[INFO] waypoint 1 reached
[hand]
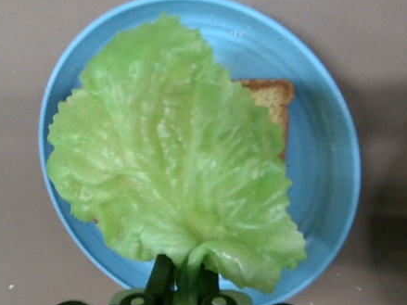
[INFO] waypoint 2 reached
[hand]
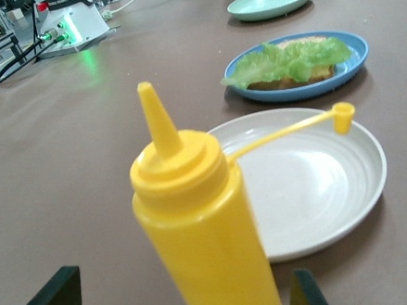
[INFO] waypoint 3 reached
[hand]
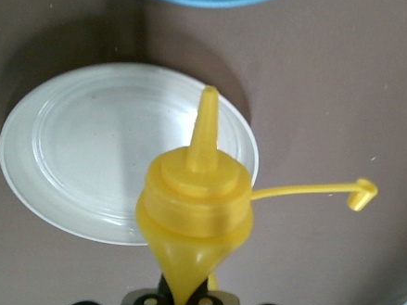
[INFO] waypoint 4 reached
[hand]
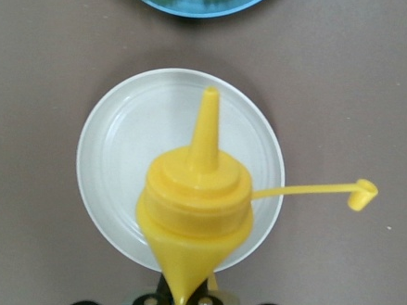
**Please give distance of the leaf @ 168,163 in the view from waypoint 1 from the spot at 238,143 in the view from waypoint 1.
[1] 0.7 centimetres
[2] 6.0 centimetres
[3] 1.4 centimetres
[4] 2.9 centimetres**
4

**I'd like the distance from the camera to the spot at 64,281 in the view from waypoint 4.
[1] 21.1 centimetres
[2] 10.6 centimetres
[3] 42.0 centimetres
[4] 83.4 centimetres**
3

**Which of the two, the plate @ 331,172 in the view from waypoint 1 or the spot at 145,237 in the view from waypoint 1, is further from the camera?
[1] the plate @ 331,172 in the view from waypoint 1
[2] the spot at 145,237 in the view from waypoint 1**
1

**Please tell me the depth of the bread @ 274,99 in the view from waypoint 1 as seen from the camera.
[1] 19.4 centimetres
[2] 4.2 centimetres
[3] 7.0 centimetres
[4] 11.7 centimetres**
1

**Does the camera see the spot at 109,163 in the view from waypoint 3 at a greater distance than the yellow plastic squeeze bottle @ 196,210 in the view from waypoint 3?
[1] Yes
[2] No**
1

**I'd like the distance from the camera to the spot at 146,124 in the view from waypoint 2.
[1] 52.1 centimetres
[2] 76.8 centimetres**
1

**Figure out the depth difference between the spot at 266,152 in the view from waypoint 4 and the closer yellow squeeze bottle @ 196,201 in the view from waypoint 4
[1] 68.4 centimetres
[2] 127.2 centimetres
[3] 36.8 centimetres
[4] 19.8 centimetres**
4

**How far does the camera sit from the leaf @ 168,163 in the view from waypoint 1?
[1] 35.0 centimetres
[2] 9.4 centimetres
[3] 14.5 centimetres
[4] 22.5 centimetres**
3

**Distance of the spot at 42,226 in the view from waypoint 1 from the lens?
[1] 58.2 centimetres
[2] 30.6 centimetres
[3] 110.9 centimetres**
2

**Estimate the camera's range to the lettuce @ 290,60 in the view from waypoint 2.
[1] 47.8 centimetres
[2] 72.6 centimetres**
1

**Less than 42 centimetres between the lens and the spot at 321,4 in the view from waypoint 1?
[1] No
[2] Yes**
2

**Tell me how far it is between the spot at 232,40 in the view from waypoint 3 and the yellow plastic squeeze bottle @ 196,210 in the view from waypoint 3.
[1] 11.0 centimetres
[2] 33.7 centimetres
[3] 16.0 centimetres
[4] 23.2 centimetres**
3

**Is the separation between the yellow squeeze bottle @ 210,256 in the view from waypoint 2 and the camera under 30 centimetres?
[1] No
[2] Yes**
2

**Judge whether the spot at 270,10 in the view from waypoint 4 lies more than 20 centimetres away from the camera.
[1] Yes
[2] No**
1

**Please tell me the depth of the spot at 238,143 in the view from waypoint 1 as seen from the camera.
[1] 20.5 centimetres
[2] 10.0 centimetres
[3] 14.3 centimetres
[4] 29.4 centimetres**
3

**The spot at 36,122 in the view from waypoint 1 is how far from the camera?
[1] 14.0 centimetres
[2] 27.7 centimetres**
2

